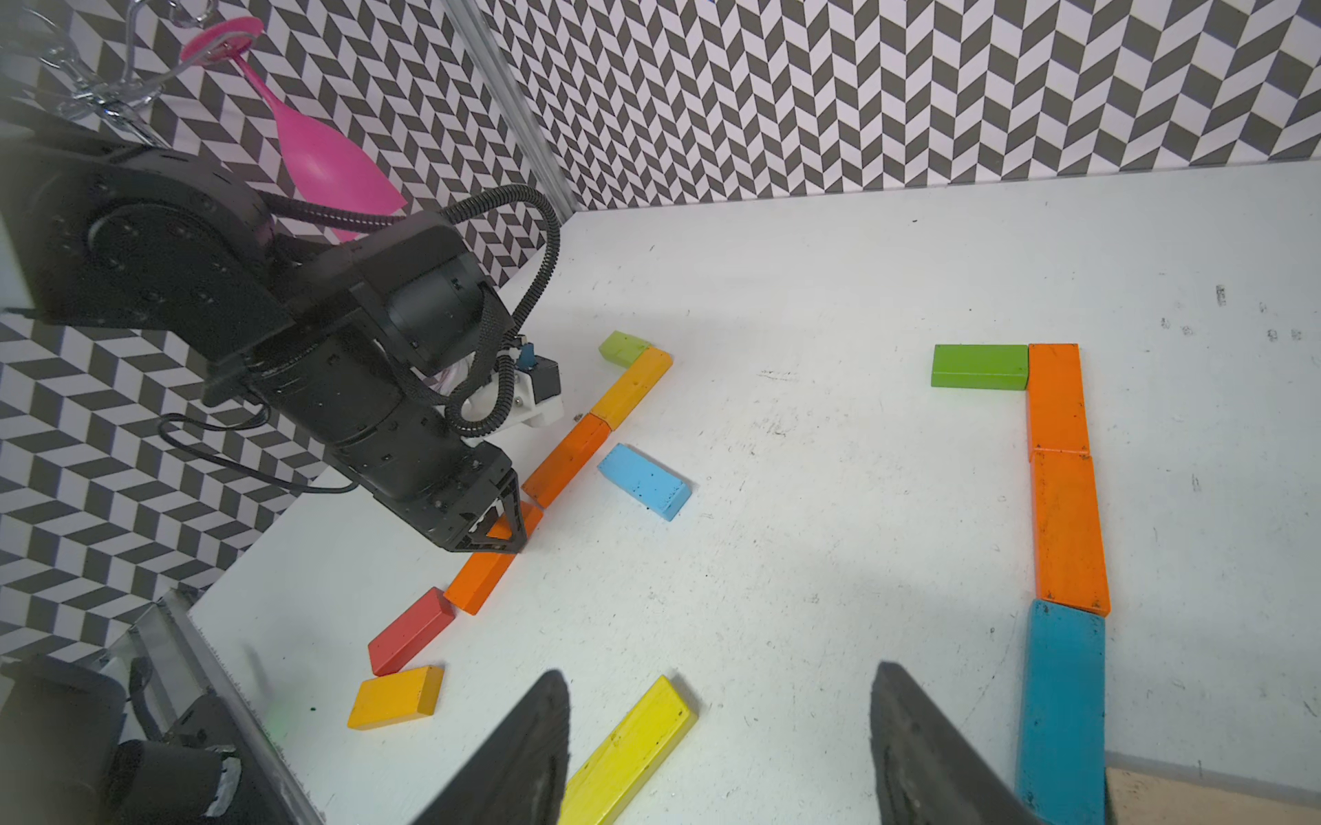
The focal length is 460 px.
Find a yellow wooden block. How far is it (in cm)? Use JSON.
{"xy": [627, 744], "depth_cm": 25.4}
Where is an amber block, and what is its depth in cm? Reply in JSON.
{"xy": [634, 386], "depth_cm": 44.0}
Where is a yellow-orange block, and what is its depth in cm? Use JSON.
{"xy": [397, 696], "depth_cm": 31.9}
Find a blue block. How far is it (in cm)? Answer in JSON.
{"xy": [1061, 706], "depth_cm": 20.6}
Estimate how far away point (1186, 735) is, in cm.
19.7
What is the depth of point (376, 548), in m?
0.431
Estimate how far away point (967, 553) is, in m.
0.268
